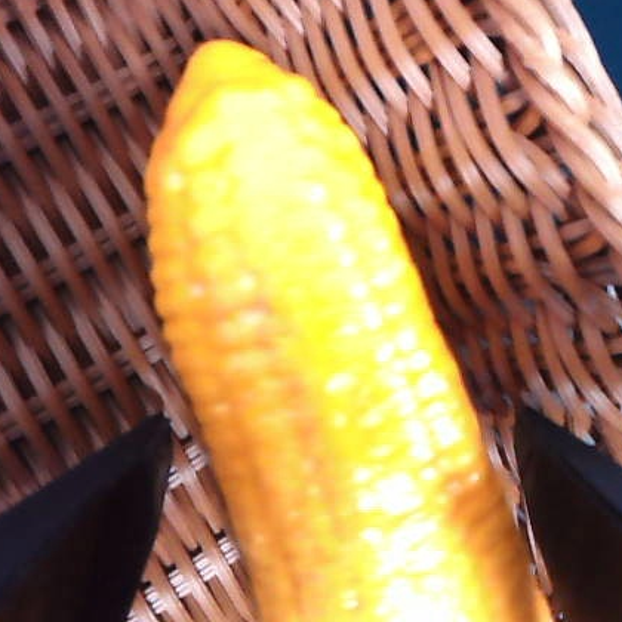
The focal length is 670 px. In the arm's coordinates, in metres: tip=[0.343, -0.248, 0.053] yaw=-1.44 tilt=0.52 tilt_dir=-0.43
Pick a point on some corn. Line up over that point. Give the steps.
Corn: at (322, 385)
Spot straight below the gripper: (351, 428)
Error right in the image ≈ -0.012 m
Error up in the image ≈ 0.011 m
Image right, in the arm's axes = (cos(yaw), sin(yaw)) = (cos(-1.44), sin(-1.44)) = (0.130, -0.991)
Image up, in the arm's axes = (-sin(yaw), cos(yaw)) = (0.991, 0.130)
Move = error right · image right + error up · image up = -0.012 · (0.130, -0.991) + 0.011 · (0.991, 0.130) = (0.009, 0.013) m
New position = tip + move = (0.343, -0.248) + (0.009, 0.013) = (0.352, -0.235) m
Distance to move = √(0.009² + 0.013²) = 0.016 m
Already lined up (within 0.02 m)? 0.016 < 0.02, so yes
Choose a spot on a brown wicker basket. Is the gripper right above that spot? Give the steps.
Brown wicker basket: at (527, 178)
Spot straight below the gripper: (351, 428)
Error right in the image ≈ 0.023 m
Error up in the image ≈ 0.043 m
Image right, in the arm's axes = (cos(yaw), sin(yaw)) = (cos(-1.44), sin(-1.44)) = (0.130, -0.991)
Image up, in the arm's axes = (-sin(yaw), cos(yaw)) = (0.991, 0.130)
Move = error right · image right + error up · image up = 0.023 · (0.130, -0.991) + 0.043 · (0.991, 0.130) = (0.046, -0.017) m
New position = tip + move = (0.343, -0.248) + (0.046, -0.017) = (0.389, -0.265) m
Distance to move = √(0.046² + (-0.017)²) = 0.049 m
Lined up (within 0.02 m)? 0.049 ≥ 0.02, so no
